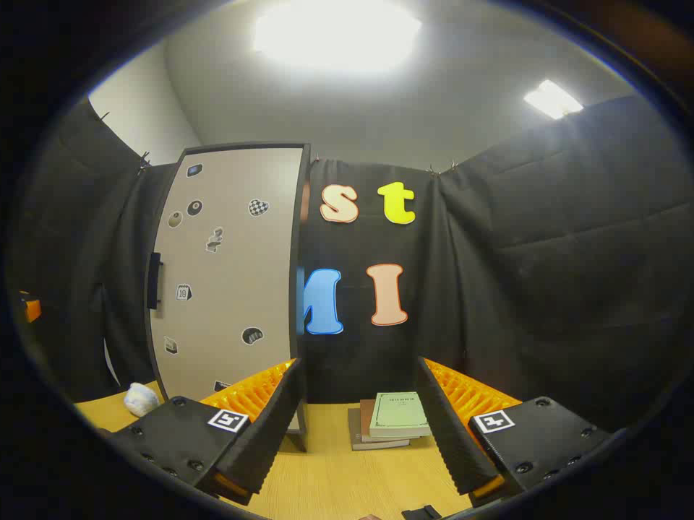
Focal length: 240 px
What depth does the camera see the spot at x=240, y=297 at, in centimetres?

44cm.

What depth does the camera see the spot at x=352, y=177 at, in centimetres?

116cm.

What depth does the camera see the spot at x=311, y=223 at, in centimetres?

106cm.

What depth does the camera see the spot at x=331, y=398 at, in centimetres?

88cm.

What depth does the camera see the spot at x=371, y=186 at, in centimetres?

115cm.

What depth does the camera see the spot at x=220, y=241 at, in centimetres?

46cm.

